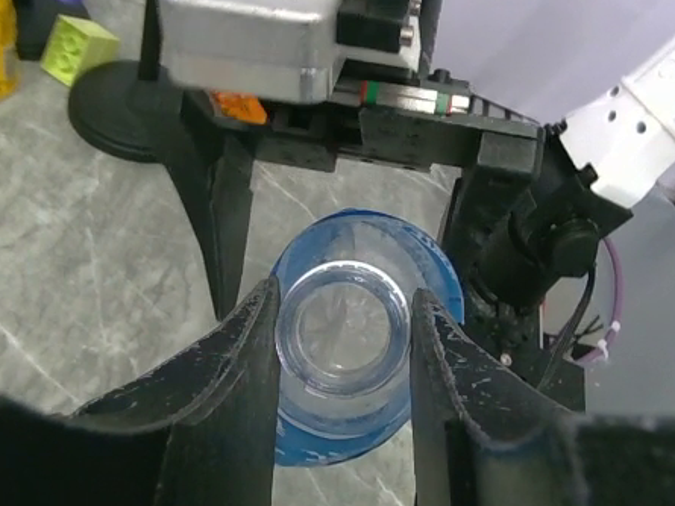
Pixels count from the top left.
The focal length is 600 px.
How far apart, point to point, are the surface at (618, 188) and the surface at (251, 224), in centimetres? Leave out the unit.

26.7

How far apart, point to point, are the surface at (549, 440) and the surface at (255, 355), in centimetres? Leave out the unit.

7.5

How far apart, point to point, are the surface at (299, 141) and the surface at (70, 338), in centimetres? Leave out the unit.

21.5

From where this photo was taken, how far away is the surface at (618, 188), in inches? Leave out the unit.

14.7

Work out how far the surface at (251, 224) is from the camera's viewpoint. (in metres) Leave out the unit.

0.467

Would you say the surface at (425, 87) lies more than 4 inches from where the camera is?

yes

